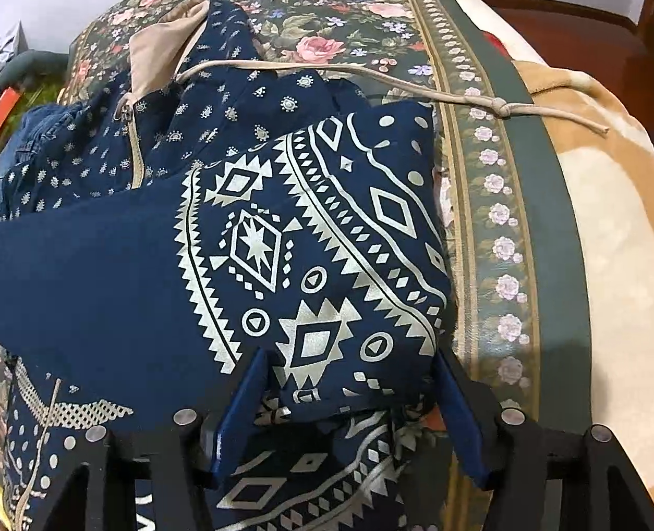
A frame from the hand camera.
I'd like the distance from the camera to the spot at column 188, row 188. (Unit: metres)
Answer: Roughly 0.166 metres.
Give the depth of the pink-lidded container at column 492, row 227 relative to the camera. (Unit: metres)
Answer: No pink-lidded container in view.
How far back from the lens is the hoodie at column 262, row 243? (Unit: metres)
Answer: Roughly 0.139 metres.
